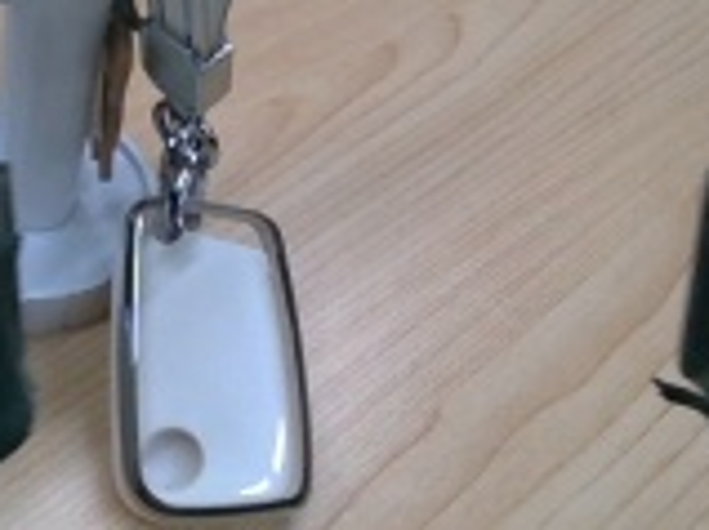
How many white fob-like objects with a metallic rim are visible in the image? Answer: There is one such object.
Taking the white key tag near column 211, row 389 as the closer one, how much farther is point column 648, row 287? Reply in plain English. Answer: Taking the white key tag near column 211, row 389 as the reference, point column 648, row 287 is farther away by 0.090 m.
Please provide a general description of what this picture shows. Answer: A white fob-like object with a shiny metallic rim hangs from a silver chain in front of a light wood-grain surface, with a white object on a round base behind it and dark shapes at the left and right edges.
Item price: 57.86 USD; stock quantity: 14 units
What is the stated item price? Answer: 57.86 USD
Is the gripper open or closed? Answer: It appears to be open.
